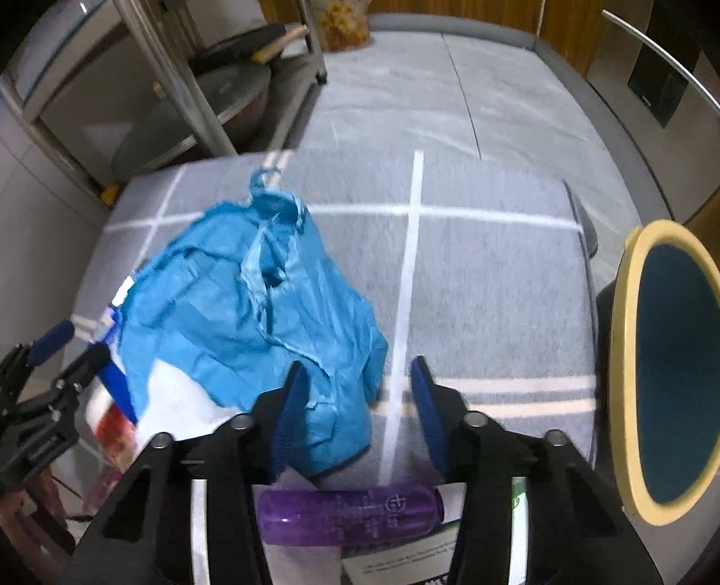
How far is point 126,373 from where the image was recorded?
12.3cm

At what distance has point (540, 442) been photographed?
64 millimetres

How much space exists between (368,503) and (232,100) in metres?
0.458

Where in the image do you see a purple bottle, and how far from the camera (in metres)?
(350, 513), 0.101 metres

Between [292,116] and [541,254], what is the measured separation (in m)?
0.534

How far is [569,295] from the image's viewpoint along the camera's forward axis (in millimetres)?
155

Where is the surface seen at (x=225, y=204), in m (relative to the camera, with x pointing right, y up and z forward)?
(-0.088, 0.058, 0.165)

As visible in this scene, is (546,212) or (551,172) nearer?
(546,212)

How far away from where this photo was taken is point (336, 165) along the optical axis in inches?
8.57

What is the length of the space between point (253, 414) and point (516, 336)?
5.84 inches

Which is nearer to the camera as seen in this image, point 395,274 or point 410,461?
point 410,461

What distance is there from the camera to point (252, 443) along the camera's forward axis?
0.232 feet

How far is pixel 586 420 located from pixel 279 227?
0.733 feet

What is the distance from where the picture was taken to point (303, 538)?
91 mm

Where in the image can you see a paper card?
[406, 564]

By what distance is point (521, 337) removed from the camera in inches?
5.98

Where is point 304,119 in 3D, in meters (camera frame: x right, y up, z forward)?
(-0.138, 0.433, 0.609)

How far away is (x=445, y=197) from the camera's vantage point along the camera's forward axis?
19.4cm

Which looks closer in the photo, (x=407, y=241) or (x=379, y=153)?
(x=407, y=241)
